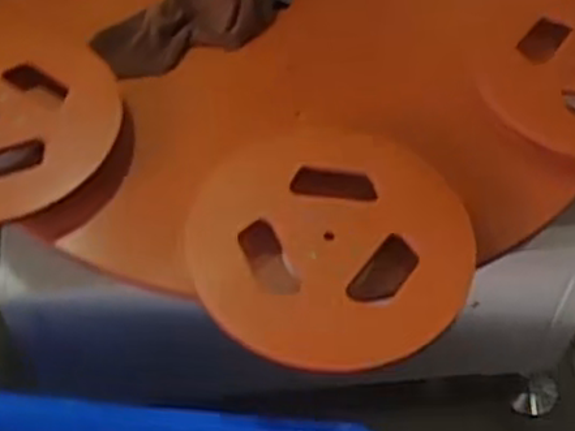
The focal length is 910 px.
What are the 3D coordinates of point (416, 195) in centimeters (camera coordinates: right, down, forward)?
(13.1, -2.1, 94.4)

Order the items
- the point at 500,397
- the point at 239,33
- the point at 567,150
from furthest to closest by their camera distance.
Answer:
the point at 500,397 > the point at 239,33 > the point at 567,150

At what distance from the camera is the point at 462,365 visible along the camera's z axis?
3.988ft

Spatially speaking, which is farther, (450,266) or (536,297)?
(536,297)

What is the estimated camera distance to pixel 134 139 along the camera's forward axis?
1.007 m

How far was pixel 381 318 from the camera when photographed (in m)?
0.840

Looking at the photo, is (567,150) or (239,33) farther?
(239,33)

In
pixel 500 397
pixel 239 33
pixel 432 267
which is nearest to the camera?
pixel 432 267

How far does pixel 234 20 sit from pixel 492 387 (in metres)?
0.620

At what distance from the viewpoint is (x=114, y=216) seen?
0.951 meters

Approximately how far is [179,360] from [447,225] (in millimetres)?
389

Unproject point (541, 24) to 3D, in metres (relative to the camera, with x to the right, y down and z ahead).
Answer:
(0.285, -0.215, 1.028)

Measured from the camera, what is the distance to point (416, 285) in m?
0.864

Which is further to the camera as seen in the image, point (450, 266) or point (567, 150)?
point (567, 150)

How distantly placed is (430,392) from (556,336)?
0.203 meters

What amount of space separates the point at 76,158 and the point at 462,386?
647 mm

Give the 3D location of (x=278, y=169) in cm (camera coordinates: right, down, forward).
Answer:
(-0.9, -4.6, 91.2)

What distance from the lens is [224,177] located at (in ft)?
2.931

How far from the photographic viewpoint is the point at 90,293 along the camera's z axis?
988mm

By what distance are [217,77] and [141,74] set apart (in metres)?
0.092

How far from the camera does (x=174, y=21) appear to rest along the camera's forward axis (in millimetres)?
1084

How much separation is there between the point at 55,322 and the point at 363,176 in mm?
396

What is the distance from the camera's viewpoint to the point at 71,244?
0.903 m
